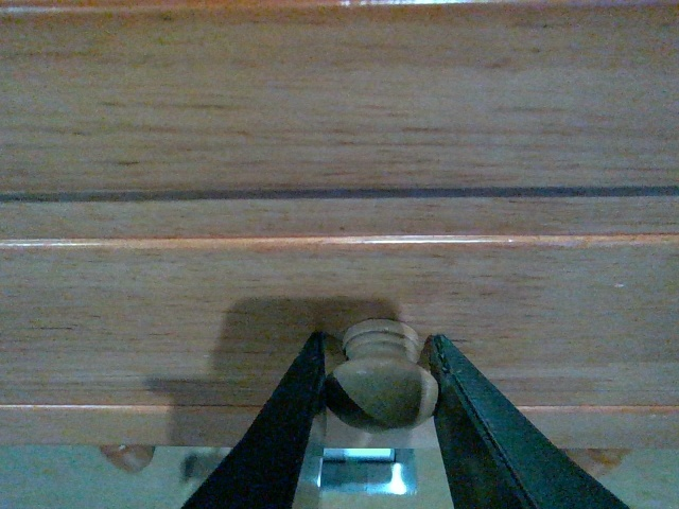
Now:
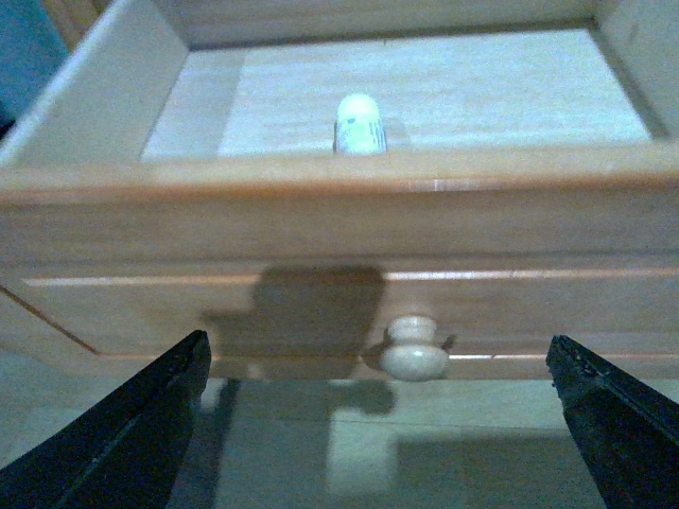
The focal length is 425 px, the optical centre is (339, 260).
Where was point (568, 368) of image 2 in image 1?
on the gripper
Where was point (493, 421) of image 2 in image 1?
out of view
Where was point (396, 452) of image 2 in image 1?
out of view
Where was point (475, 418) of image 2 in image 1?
out of view
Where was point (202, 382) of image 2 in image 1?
on the gripper
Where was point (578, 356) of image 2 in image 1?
on the gripper
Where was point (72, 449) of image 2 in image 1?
on the gripper
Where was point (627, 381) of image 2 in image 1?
on the gripper
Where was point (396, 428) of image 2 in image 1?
out of view
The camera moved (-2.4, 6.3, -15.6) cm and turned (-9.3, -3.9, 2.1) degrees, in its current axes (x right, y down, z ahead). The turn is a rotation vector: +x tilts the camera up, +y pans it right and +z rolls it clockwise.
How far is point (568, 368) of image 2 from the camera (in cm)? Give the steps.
Match in image 1: it moves with the camera, so can't triangulate
Estimated depth: about 9.3 cm
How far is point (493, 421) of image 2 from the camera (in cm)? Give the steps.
Match in image 1: out of view, so can't triangulate
Estimated depth: about 48.1 cm
